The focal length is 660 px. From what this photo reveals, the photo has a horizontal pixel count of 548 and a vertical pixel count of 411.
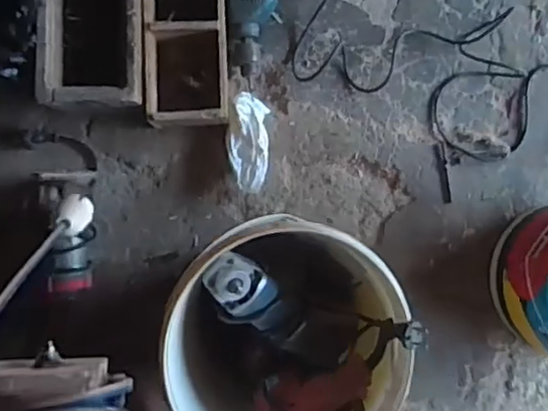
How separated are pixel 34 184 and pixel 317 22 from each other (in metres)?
0.54

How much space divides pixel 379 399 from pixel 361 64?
589 mm

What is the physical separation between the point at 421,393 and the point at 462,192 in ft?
1.20

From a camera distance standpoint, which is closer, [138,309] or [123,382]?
[123,382]

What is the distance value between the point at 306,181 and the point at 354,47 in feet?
0.84

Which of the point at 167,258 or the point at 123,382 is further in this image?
the point at 167,258

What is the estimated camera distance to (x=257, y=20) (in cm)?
111.4

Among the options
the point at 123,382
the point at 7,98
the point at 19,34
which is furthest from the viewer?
the point at 7,98

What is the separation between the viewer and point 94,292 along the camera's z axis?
44.57 inches

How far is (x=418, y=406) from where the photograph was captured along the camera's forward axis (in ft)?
3.85

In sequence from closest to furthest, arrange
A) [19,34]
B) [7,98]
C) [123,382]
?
[123,382]
[19,34]
[7,98]

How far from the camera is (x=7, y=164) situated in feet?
3.72

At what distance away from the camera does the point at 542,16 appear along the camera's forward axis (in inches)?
45.95

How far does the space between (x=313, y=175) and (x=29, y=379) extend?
781 mm

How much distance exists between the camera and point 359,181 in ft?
3.86

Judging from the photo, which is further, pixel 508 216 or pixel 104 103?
pixel 508 216

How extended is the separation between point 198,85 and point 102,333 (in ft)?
1.44

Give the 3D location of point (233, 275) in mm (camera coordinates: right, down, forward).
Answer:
(-48, 86, 828)

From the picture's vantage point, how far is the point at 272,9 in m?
1.12

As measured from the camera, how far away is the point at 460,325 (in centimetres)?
117.9

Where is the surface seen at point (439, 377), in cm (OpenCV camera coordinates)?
(29.8, 30.7, 118.3)

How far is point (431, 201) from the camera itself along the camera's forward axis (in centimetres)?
117.3

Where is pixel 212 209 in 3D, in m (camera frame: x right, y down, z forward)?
(-0.104, 0.006, 1.164)
